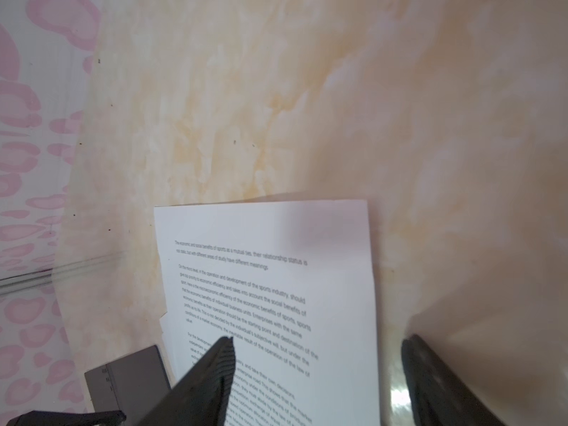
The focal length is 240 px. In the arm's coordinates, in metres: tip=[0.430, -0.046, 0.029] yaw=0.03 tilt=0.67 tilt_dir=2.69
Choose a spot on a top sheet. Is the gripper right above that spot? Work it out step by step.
Top sheet: pixel (274, 258)
Spot straight below the gripper: (342, 319)
Offset right in the picture ≈ -0.044 m
Offset up in the picture ≈ 0.019 m
Picture right, in the arm's axes = (cos(yaw), sin(yaw)) = (cos(0.03), sin(0.03)) = (1.000, 0.030)
Picture up, in the arm's axes = (-sin(yaw), cos(yaw)) = (-0.030, 1.000)
Move = offset right * picture right + offset up * picture up = -0.044 * (1.000, 0.030) + 0.019 * (-0.030, 1.000) = (-0.045, 0.018) m
New position = tip + move = (0.430, -0.046) + (-0.045, 0.018) = (0.385, -0.028) m
Distance to move = sqrt((-0.045)^2 + 0.018^2) = 0.048 m
Lined up (within 0.02 m)? 0.048 >= 0.02, so no
